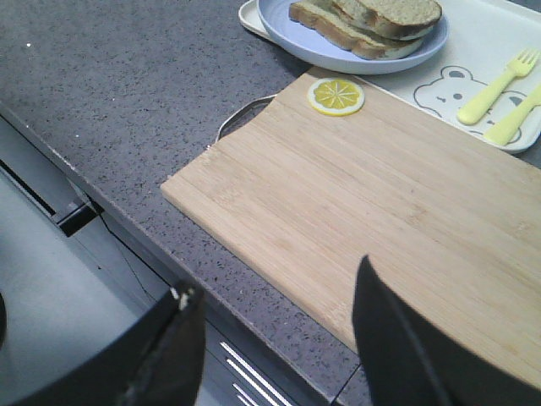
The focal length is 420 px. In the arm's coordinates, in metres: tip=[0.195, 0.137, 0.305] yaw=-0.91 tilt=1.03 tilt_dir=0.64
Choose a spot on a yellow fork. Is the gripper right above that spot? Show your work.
Yellow fork: pixel (494, 89)
Going straight down, the gripper lands: below the image
Offset right in the image ≈ 0.244 m
Offset up in the image ≈ 0.320 m
Image right, in the arm's axes = (cos(yaw), sin(yaw)) = (cos(-0.91), sin(-0.91)) = (0.614, -0.790)
Image up, in the arm's axes = (-sin(yaw), cos(yaw)) = (0.790, 0.614)
Move = offset right × image right + offset up × image up = 0.244 × (0.614, -0.790) + 0.320 × (0.790, 0.614) = (0.403, 0.004) m
New position = tip + move = (0.195, 0.137) + (0.403, 0.004) = (0.598, 0.141) m
Distance to move = √(0.403² + 0.004²) = 0.403 m
Lined up (within 0.02 m)? 0.403 ≥ 0.02, so no
